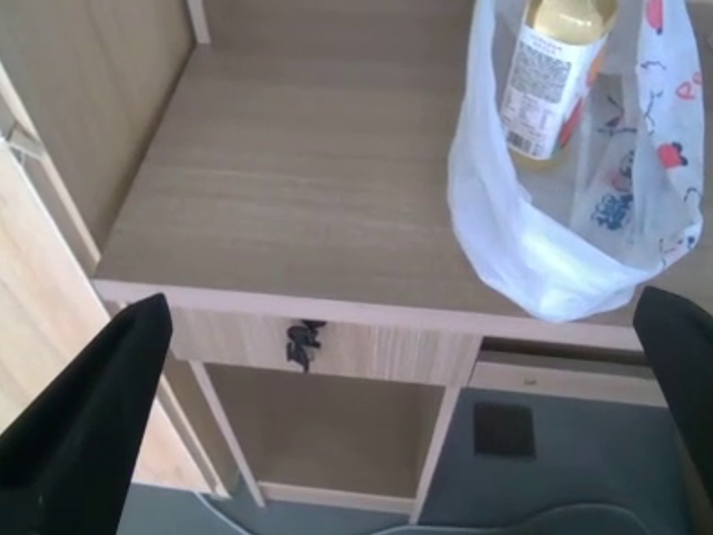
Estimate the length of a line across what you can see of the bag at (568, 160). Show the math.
True size ~ 20.2 cm
Endpoints: (449, 160), (703, 160)
Apparent size = 703 - 449 = 254 px
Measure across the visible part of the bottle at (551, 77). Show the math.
True size ~ 6.4 cm
Endpoints: (512, 66), (588, 89)
Apparent size = sqrt((588 - 512)**2 + (89 - 66)**2) = 79 px
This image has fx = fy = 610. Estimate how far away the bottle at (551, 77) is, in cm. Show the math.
Distance = focal length * true size / apparent size = 610 * 6.4 / 79 = 49.4 cm
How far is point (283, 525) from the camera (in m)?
1.10
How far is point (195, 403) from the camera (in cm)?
85.0
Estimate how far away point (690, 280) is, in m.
0.49
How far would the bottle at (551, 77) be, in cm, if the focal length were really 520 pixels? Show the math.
Distance = focal length * true size / apparent size = 520 * 6.4 / 79 = 42.1 cm
